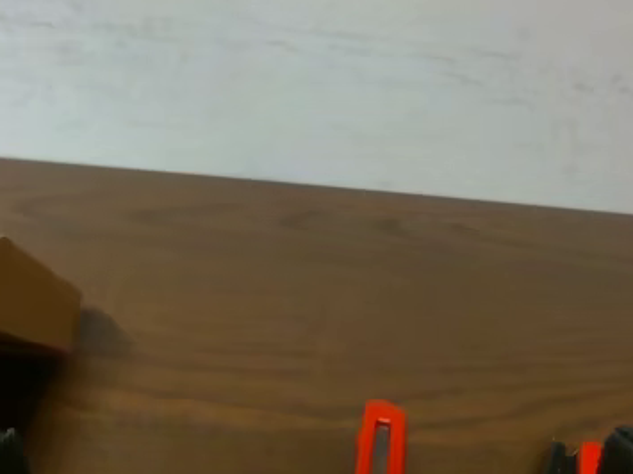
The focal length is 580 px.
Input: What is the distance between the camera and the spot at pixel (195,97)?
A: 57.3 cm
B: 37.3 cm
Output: A
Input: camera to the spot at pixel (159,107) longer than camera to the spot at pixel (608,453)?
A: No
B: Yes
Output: B
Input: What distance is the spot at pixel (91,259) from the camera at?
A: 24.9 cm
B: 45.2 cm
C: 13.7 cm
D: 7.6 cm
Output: B
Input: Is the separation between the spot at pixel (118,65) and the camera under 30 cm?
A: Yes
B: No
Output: B
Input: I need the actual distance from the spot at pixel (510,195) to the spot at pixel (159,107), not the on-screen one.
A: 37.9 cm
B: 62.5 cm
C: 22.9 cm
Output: A
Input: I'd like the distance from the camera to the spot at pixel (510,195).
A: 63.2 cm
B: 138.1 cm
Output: A
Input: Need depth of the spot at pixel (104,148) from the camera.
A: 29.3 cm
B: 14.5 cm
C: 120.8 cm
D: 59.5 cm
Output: D
